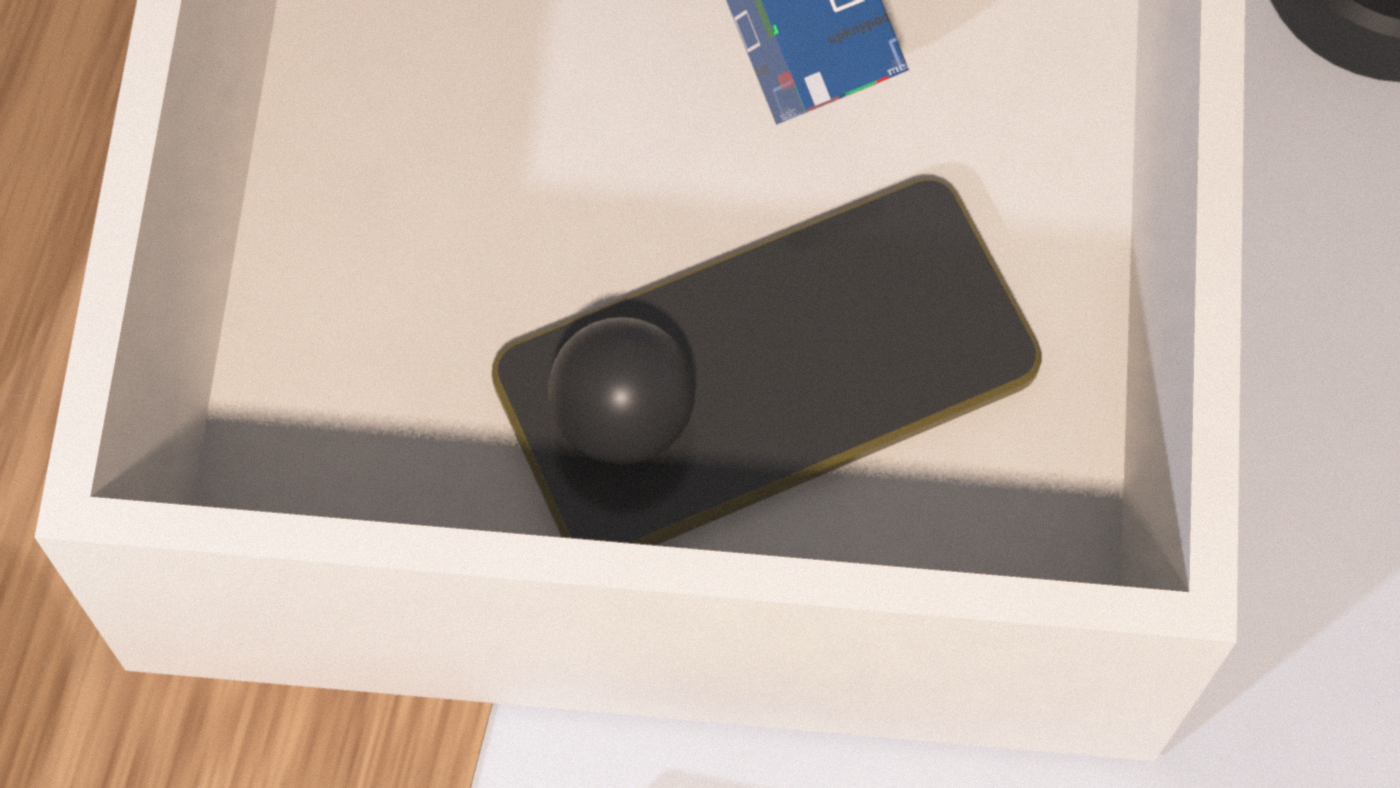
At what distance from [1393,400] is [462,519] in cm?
28.6

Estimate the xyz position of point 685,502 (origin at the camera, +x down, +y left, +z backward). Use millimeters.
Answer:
(32, 4, -788)

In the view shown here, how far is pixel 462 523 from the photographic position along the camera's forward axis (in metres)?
0.793

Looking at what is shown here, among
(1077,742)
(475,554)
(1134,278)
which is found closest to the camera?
(475,554)

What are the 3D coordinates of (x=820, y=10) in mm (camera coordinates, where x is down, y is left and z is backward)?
(-112, -35, -781)

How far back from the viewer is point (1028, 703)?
0.727 m

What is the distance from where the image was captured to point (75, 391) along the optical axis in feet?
2.237

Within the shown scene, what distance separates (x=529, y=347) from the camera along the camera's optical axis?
806 mm

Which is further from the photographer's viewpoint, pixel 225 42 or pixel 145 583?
pixel 225 42

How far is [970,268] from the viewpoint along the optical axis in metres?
0.817

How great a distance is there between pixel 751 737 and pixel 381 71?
9.64 inches

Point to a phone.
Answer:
[789,363]

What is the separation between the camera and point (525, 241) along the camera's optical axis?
82.8 cm

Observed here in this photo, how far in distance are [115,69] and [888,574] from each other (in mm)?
334

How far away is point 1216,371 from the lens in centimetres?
68.7

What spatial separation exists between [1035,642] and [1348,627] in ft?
0.516

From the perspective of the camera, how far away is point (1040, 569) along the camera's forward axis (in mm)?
790

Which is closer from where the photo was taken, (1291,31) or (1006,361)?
(1006,361)
